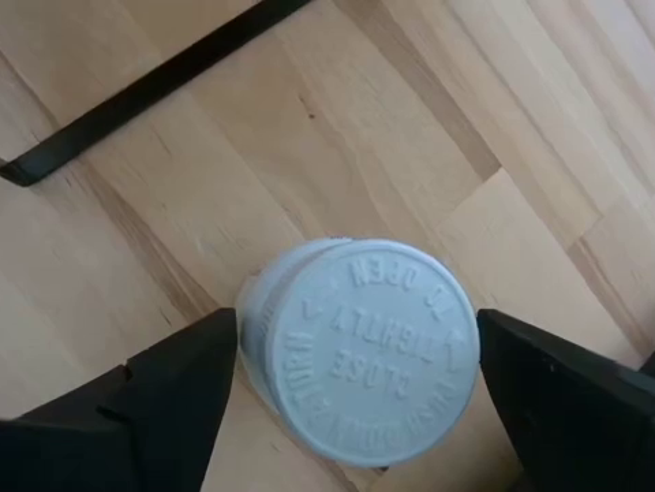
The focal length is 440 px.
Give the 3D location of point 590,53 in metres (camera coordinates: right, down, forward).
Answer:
(0.124, -0.091, 0.211)

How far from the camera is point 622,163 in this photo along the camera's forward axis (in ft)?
0.689

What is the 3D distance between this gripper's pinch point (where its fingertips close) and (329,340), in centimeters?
2.1

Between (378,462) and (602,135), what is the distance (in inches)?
7.59

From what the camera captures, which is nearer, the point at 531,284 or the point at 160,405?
the point at 160,405

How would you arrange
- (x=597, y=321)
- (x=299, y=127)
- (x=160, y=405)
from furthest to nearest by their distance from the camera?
(x=597, y=321), (x=299, y=127), (x=160, y=405)

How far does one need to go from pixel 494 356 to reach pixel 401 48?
14.1 cm

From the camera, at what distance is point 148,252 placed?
15.8 centimetres

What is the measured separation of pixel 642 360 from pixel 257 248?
180mm

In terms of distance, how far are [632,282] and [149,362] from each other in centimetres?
21.5

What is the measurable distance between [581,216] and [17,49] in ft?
0.779

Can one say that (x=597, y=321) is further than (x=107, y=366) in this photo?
Yes

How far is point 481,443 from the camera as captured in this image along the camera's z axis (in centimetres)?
18.1

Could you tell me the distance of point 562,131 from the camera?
0.668 ft

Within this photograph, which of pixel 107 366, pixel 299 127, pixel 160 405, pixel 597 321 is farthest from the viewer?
pixel 597 321

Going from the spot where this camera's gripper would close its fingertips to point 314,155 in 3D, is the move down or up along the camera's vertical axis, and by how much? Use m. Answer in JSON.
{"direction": "up", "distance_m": 0.055}

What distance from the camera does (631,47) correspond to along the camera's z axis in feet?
0.711

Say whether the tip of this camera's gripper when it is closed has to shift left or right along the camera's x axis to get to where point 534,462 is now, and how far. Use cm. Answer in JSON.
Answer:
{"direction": "right", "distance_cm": 3.1}

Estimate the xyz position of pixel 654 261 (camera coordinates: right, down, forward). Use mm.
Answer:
(153, 7, 209)

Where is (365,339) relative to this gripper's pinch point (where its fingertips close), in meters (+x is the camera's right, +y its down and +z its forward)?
(-0.001, 0.000, -0.018)

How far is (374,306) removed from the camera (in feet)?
0.301

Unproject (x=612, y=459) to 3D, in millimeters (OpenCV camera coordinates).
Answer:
(42, 32, 66)

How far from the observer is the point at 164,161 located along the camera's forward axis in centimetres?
16.2

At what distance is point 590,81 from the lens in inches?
8.25

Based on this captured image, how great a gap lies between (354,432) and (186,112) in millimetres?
130

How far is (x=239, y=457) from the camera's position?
0.160m
